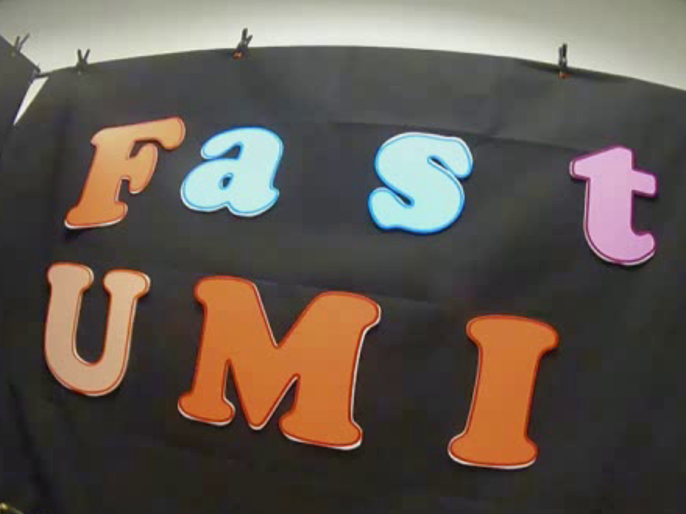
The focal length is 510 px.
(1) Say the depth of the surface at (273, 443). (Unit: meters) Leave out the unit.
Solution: 0.842
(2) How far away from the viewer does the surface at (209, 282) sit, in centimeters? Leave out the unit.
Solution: 94.2
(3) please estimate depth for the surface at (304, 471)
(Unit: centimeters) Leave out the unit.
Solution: 82.0
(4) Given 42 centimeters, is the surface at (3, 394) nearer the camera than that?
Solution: nope
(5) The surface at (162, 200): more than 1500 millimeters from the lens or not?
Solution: nope
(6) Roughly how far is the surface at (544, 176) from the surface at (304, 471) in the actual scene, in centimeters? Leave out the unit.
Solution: 79.7
